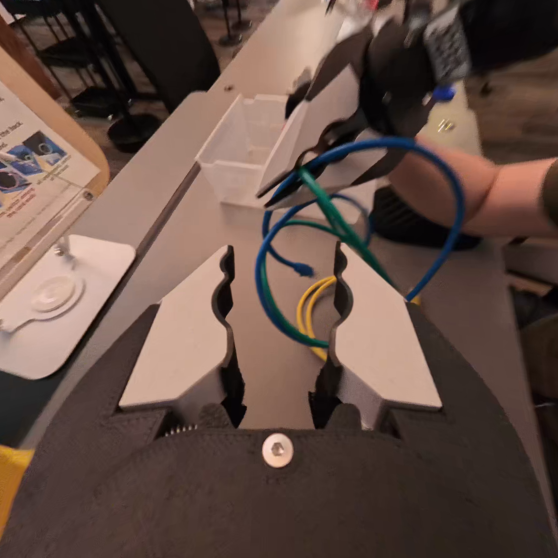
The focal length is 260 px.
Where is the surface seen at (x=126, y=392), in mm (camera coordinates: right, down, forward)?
(-38, 28, 67)

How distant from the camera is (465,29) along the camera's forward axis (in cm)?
14.5

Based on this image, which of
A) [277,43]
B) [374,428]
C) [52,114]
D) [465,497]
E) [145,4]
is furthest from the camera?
[277,43]

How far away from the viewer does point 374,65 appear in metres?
0.17

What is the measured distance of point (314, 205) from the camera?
0.47 meters

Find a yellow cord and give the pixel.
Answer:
[306,311]

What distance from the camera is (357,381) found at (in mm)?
67

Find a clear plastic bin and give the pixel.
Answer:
[244,147]

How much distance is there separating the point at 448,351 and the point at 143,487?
0.256 feet

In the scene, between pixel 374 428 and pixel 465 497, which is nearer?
pixel 465 497

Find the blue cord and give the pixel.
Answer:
(459,216)

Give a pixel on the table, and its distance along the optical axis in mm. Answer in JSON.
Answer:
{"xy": [463, 328], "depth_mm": 355}

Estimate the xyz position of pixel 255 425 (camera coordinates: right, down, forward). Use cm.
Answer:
(-2.7, 17.2, 31.6)

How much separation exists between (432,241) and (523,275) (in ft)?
0.85

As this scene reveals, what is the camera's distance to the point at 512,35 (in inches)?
4.99

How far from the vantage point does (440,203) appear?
35.5 centimetres

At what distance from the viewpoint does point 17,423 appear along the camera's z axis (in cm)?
33.6

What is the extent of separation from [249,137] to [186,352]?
0.61m

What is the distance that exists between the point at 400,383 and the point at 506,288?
0.44 m

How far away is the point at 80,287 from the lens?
42.2 centimetres

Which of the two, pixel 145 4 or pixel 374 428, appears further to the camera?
pixel 145 4
